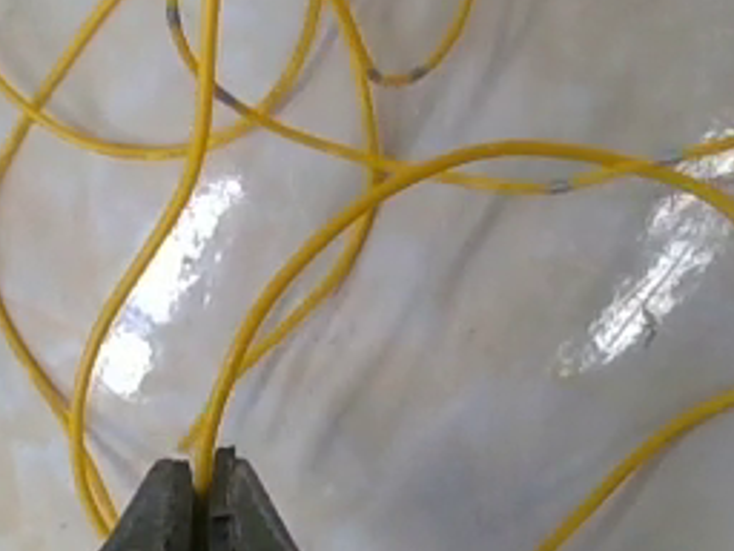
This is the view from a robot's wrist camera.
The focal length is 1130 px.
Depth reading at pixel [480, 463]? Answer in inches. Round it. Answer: 7 in
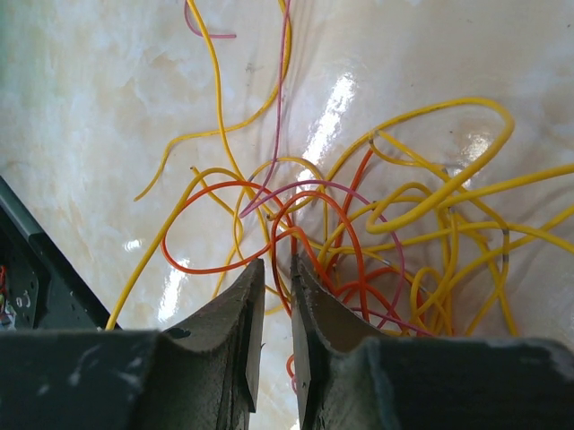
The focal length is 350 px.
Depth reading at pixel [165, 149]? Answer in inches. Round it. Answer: 8 in
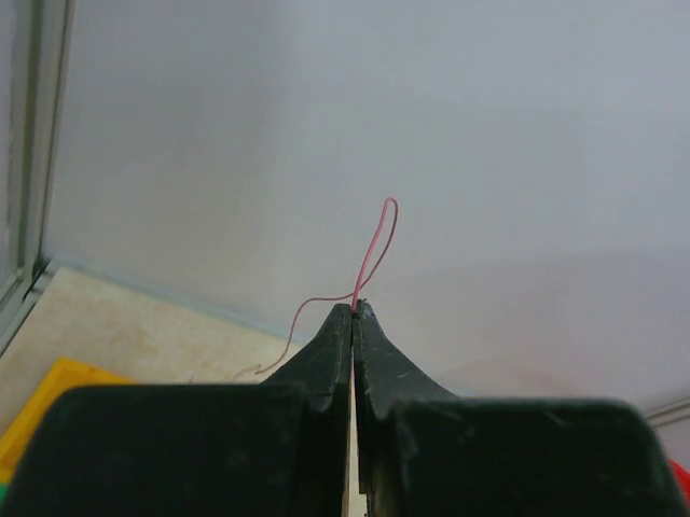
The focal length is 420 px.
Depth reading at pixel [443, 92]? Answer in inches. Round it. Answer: 16 in
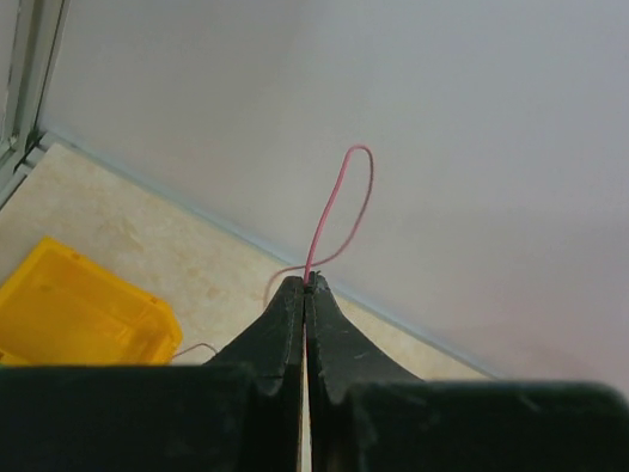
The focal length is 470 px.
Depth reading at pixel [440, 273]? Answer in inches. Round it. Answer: 27 in
